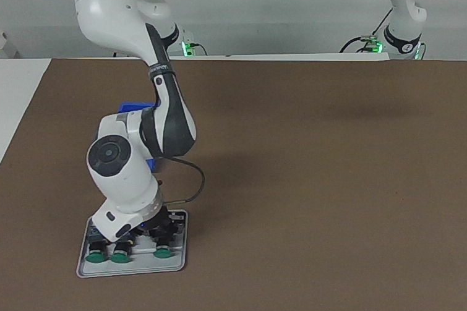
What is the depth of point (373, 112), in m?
1.126
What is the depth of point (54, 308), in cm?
80.1
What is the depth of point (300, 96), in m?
1.155
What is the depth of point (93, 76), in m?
1.184
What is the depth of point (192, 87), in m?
1.167
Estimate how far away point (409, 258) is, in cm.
87.6
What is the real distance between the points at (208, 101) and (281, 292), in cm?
58.1
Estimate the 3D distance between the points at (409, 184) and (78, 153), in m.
0.877
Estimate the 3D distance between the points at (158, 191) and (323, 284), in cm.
41.2
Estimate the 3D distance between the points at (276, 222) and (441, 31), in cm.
154.5
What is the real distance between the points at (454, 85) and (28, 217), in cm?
123.0
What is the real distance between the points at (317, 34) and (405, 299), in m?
1.431
